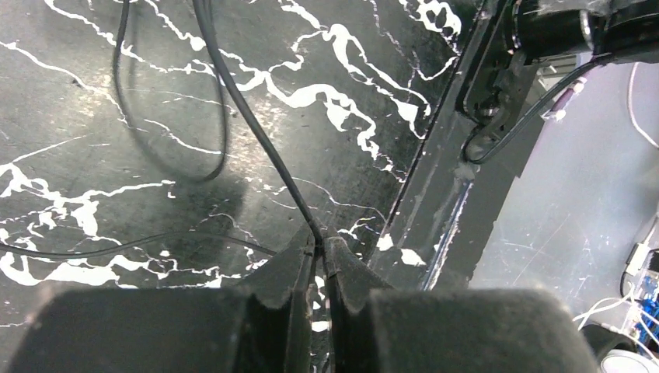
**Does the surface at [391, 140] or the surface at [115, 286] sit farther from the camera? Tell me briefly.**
The surface at [391, 140] is the more distant one.

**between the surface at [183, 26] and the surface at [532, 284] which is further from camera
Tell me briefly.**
My answer is the surface at [532, 284].

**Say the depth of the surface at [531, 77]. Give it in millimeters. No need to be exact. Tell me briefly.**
304mm or so.

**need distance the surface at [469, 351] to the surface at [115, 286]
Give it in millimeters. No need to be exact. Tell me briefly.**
Around 212mm.

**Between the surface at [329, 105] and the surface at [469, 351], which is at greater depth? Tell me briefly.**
The surface at [329, 105] is further.

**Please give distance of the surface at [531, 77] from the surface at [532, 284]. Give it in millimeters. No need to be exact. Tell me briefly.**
Roughly 231mm.

